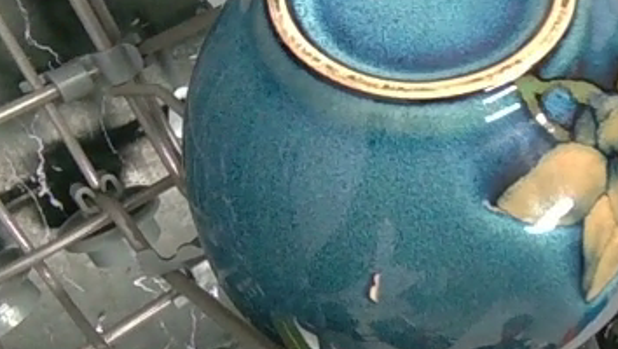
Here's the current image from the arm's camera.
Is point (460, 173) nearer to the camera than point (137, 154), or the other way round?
Pretty sure it's point (460, 173).
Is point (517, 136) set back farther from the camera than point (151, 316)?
No
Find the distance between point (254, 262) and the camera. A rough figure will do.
Close to 16 cm.
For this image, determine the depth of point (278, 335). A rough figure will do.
Its depth is about 17 cm.
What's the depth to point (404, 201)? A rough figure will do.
Its depth is about 14 cm.
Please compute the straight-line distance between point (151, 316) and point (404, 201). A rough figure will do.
Looks like 21 cm.
